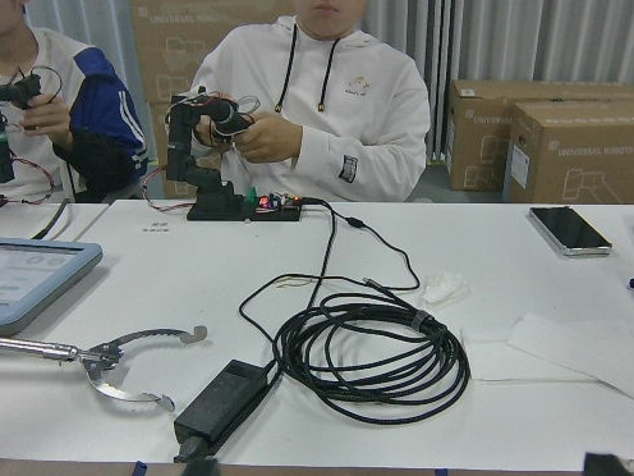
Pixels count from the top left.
Estimate how far pixel (51, 284) lies from pixel (399, 300) in the physical scene. (Unit: mm) Tell me briefly. Answer: The estimated distance from pixel (51, 284) to pixel (399, 300) is 464 millimeters.
How far away from the viewer does pixel (24, 59) sit in mm? Tell me briefly. Answer: Pixel (24, 59) sits 1442 millimeters from the camera.
Pixel (108, 434) is how far from pixel (24, 59) in mm? Tell me briefly. Answer: The segment joining pixel (24, 59) and pixel (108, 434) has a length of 1132 millimeters.
Depth reading at pixel (399, 300) in mm? Tell me briefly. Answer: Looking through the camera, pixel (399, 300) is about 786 millimeters away.
